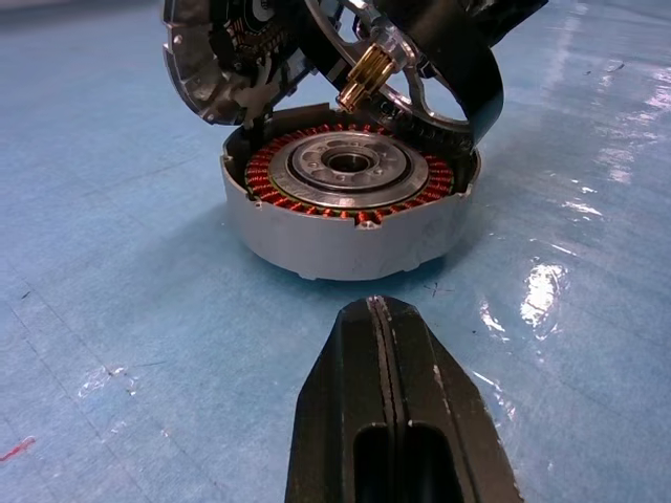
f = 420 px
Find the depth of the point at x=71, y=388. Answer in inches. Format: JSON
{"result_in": 4.5}

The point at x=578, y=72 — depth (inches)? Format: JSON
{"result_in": 12.7}

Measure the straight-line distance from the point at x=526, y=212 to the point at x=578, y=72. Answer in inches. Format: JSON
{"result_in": 8.6}

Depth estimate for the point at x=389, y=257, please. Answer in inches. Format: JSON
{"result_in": 5.1}

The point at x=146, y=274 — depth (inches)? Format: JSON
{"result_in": 5.9}

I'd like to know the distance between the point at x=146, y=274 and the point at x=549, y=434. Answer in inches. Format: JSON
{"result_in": 5.4}

